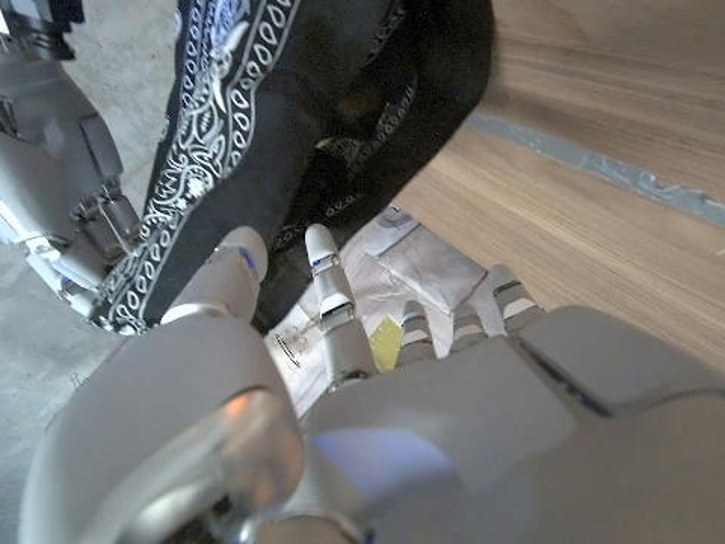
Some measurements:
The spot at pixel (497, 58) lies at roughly 25.0 centimeters from the camera.
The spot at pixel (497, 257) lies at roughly 46.6 centimeters from the camera.
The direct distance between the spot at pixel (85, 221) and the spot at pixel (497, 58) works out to 33.5 centimeters.
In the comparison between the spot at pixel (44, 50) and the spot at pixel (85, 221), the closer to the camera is the spot at pixel (44, 50).
